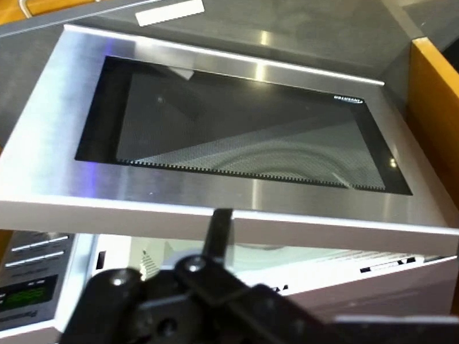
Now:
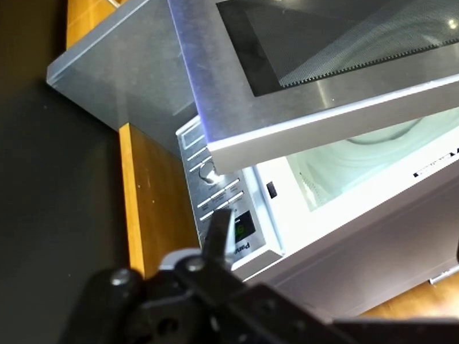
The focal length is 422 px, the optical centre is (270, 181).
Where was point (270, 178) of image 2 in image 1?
[105, 247]
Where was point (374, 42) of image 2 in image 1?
[232, 153]
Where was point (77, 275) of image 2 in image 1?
out of view
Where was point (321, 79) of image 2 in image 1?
[155, 168]
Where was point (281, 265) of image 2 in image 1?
out of view
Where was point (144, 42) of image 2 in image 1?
[32, 62]
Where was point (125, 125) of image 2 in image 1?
out of view
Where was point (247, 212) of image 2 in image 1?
[56, 275]
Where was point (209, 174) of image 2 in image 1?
hidden
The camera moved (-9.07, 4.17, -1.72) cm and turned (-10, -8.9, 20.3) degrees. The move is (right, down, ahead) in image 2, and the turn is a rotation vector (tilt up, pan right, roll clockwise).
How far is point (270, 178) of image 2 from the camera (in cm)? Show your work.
Same point in image 1: (105, 247)
Lens distortion: small
With the camera's turn undone = (105, 247) rotated by (10, 8.9, -20.3) degrees = (196, 212)
Disparity in x = 196 − 270 = -74 px
Pixels from centre = 196 − 270 = -74 px
Depth = (focal length × move right − pixels from centre × move ahead) / disparity = (422 × (-9.07) − (-74) × (-1.72)) / (-74) = (-3827.54 − 127.28) / (-74) = -3954.82 / (-74) = 53.4 cm
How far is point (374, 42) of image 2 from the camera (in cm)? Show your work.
Same point in image 1: (232, 153)
Lens distortion: small
With the camera's turn undone = (232, 153) rotated by (10, 8.9, -20.3) degrees = (276, 83)
Disparity in x = 276 − 374 = -98 px
Pixels from centre = 276 − 270 = 6 px
Depth = (focal length × move right − pixels from centre × move ahead) / disparity = (422 × (-9.07) − 6 × (-1.72)) / (-98) = (-3827.54 − (-10.32)) / (-98) = -3817.22 / (-98) = 39.0 cm
